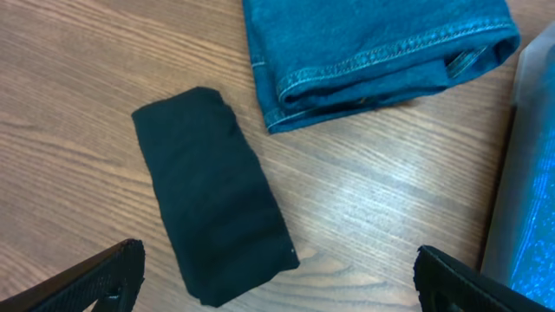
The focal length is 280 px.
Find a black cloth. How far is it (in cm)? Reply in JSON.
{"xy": [231, 243], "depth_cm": 23.3}
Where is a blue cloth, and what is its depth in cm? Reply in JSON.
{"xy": [351, 55], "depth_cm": 22.1}
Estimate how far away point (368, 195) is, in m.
0.264
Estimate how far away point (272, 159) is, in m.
0.279
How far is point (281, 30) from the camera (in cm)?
24.4
